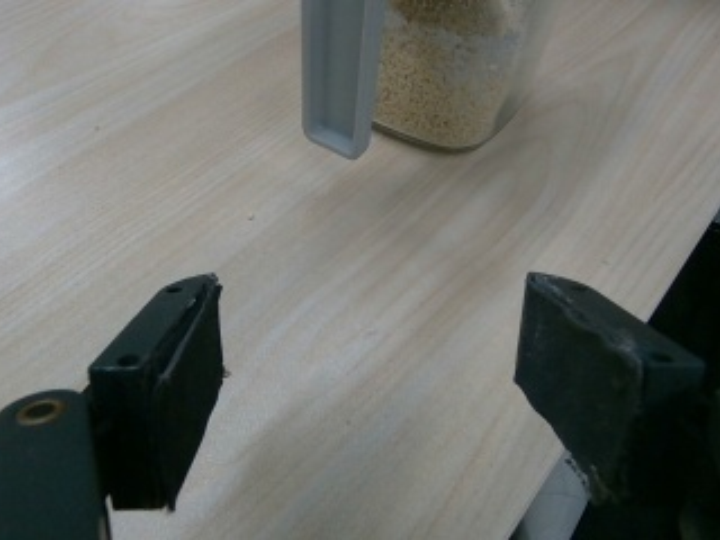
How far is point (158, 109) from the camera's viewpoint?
0.20 meters

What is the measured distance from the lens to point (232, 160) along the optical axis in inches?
7.23

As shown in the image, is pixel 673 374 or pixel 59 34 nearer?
pixel 673 374

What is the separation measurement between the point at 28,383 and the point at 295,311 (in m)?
0.08

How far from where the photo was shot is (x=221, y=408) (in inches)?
5.19

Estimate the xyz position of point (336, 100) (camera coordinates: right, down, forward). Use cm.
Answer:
(-0.7, -5.1, 14.5)

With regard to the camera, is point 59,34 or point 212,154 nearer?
point 212,154

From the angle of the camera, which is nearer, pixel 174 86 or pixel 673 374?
pixel 673 374

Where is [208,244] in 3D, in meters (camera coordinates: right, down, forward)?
(-0.051, -0.009, 0.162)

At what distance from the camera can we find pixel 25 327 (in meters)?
0.14

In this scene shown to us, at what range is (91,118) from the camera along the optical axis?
0.636ft

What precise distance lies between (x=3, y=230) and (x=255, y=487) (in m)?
0.12

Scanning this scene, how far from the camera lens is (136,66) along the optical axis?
0.21 m

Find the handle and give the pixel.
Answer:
[340, 70]

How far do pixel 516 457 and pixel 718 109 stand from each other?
0.18m

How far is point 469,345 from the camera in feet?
0.48

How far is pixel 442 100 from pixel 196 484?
0.14 m

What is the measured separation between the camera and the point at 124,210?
6.63 inches
